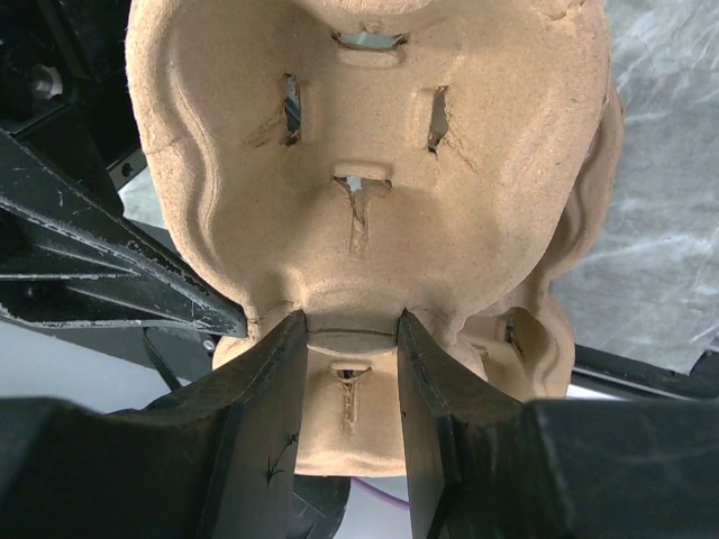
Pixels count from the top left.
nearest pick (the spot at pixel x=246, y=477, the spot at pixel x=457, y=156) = the spot at pixel x=246, y=477
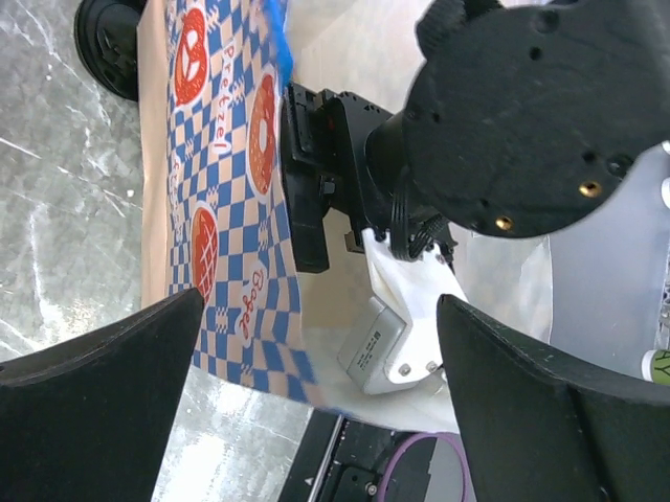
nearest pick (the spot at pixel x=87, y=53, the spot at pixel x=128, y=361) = the spot at pixel x=128, y=361
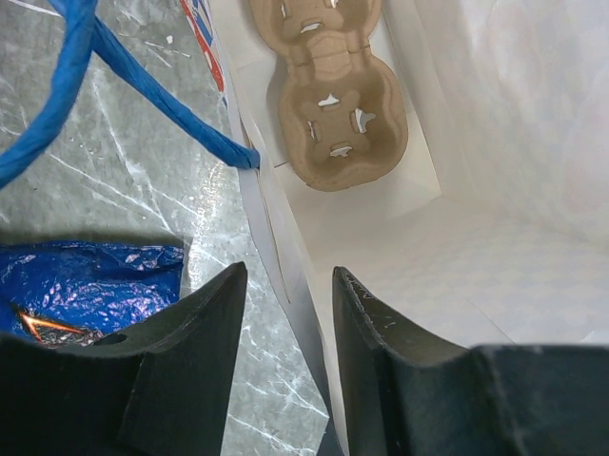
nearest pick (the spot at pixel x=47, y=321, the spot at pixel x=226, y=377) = the spot at pixel x=226, y=377
